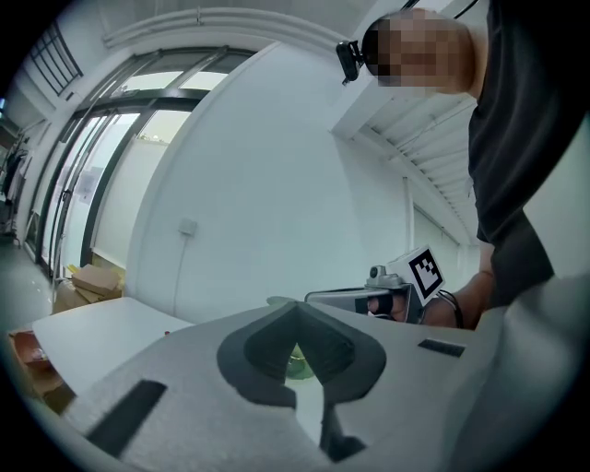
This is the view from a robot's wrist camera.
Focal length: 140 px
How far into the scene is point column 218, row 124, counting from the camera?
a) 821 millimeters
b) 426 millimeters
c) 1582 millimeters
a) 821 millimeters
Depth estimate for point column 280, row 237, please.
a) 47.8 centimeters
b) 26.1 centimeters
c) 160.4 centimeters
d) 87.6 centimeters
d) 87.6 centimeters
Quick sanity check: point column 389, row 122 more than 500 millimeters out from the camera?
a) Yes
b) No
a) Yes
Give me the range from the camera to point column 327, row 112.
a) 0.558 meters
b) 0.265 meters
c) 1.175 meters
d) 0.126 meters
c) 1.175 meters
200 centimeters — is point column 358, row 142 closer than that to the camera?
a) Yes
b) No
a) Yes
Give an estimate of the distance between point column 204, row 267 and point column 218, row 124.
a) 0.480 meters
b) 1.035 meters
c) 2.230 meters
b) 1.035 meters
